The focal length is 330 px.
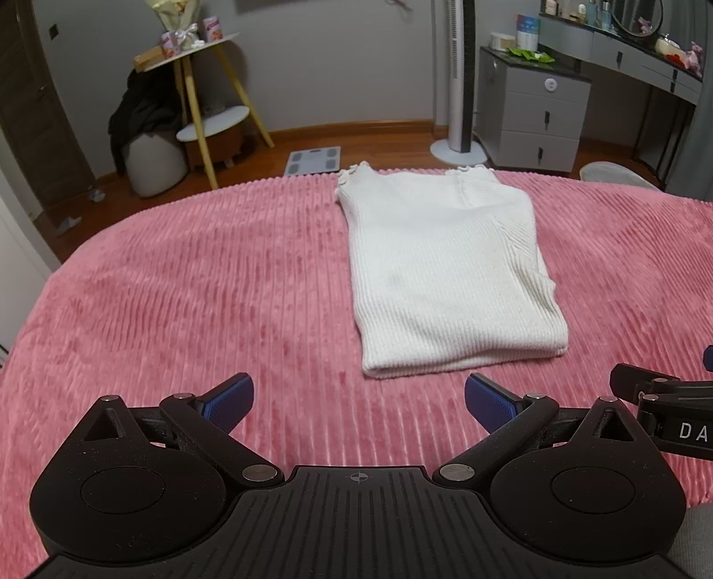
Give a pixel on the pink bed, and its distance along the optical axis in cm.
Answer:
(200, 285), 37.6 cm

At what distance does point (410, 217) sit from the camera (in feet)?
1.165

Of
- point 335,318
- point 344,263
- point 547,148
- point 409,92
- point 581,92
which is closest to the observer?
point 335,318

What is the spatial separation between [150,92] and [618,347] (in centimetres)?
189.6

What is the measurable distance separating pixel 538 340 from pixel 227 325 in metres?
0.303

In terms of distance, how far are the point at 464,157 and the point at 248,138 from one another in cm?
119.0

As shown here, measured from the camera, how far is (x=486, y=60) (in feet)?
3.732

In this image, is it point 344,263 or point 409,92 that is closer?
point 344,263

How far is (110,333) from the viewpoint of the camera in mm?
344

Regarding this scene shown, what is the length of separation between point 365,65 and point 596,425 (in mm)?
1774

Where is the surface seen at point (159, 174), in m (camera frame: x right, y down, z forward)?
(-1.035, -0.611, 1.472)

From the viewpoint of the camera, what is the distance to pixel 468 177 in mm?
386

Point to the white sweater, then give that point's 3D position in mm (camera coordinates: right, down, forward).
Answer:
(451,276), at (85, -12, 293)

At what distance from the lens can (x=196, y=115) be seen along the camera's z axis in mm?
1203

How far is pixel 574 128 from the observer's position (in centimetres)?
110.0

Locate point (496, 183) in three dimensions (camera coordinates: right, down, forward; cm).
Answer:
(17.0, -13.0, 36.9)

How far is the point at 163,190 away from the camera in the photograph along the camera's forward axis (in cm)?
156.3

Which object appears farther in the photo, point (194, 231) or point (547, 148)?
point (547, 148)

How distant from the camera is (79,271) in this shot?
16.66 inches
